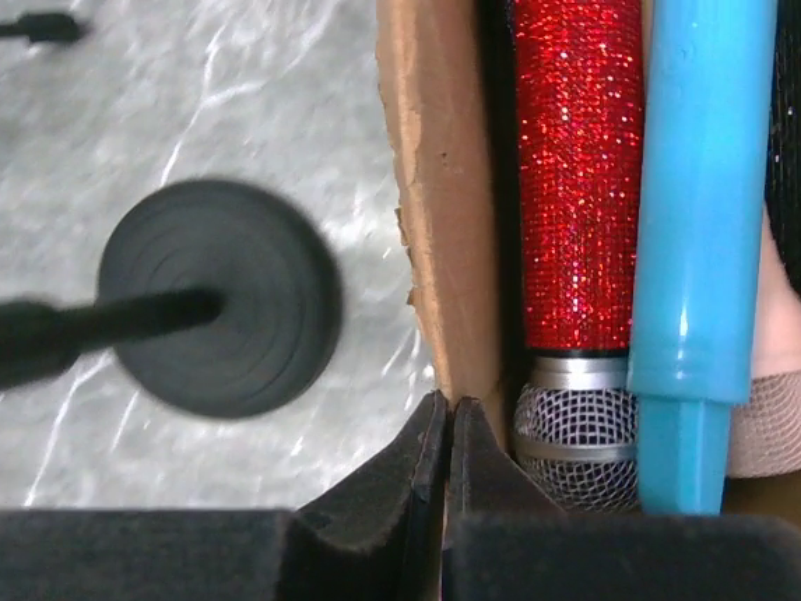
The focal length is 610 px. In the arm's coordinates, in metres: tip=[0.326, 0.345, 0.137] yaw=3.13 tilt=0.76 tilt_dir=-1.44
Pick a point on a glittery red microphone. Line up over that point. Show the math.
Glittery red microphone: pixel (578, 35)
Spot straight below the gripper: (500, 341)
Offset right in the image ≈ 0.030 m
Offset up in the image ≈ 0.098 m
Image right, in the arm's axes = (cos(yaw), sin(yaw)) = (cos(3.13), sin(3.13)) = (-1.000, 0.012)
Image up, in the arm's axes = (-sin(yaw), cos(yaw)) = (-0.012, -1.000)
Move = offset right × image right + offset up × image up = 0.030 × (-1.000, 0.012) + 0.098 × (-0.012, -1.000) = (-0.031, -0.098) m
Goal = tip + move = (0.326, 0.345) + (-0.031, -0.098) = (0.295, 0.247) m
Length of the move = √((-0.031)² + (-0.098)²) = 0.103 m
Lined up to begin with (within 0.02 m)? 0.103 ≥ 0.02, so no
